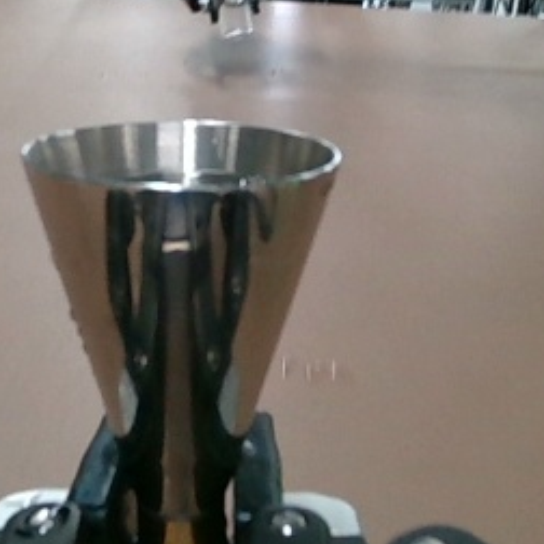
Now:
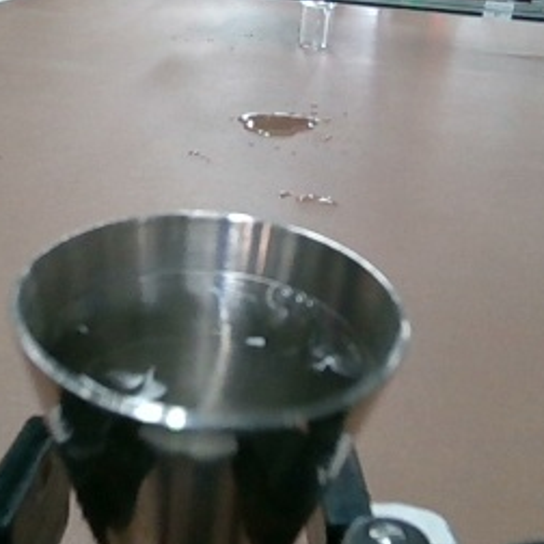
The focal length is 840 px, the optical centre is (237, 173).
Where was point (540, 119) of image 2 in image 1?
[521, 177]
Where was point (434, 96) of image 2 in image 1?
[403, 148]
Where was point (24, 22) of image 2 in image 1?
out of view
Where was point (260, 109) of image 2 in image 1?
hidden
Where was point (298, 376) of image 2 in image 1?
moved
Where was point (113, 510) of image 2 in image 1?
on the gripper
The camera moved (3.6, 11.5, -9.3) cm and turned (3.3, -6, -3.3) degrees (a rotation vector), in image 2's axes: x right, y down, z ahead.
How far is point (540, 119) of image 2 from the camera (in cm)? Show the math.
Same point in image 1: (521, 177)
Lens distortion: small
With the camera's turn undone = (521, 177) rotated by (-3.3, 6, 3.3) degrees = (622, 246)
Parallax in y = 246 - 119 = 127 px
Pixels from centre = 246 - 173 = 73 px
Depth = (focal length * move down - pixels from centre * move ahead) / parallax = (840 * 11.5 - 73 * (-9.3)) / 127 = (9660 - (-678.9)) / 127 = 10338.9 / 127 = 81.4 cm
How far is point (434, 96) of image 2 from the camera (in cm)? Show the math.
Same point in image 1: (403, 148)
Lens distortion: small
With the camera's turn undone = (403, 148) rotated by (-3.3, 6, 3.3) degrees = (497, 209)
Parallax in y = 209 - 96 = 113 px
Pixels from centre = 209 - 173 = 36 px
Depth = (focal length * move down - pixels from centre * move ahead) / parallax = (840 * 11.5 - 36 * (-9.3)) / 113 = (9660 - (-334.8)) / 113 = 9994.8 / 113 = 88.4 cm
